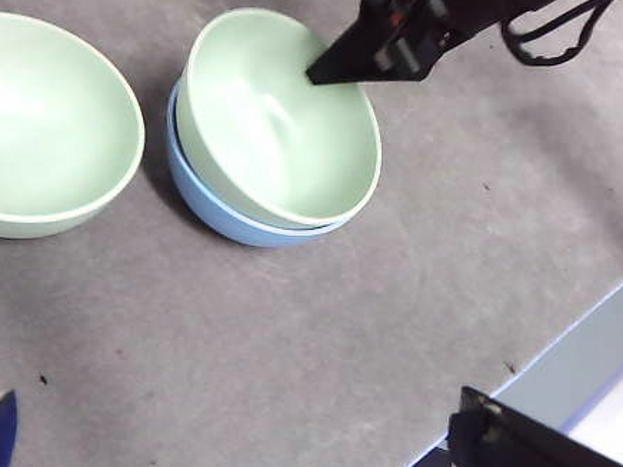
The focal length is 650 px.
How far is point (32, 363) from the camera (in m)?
0.343
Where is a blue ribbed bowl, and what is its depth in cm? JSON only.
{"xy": [200, 184], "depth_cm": 36.7}
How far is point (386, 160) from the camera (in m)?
0.517
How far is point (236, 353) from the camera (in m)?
0.391
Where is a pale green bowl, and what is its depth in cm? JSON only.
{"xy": [277, 114], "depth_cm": 45.1}
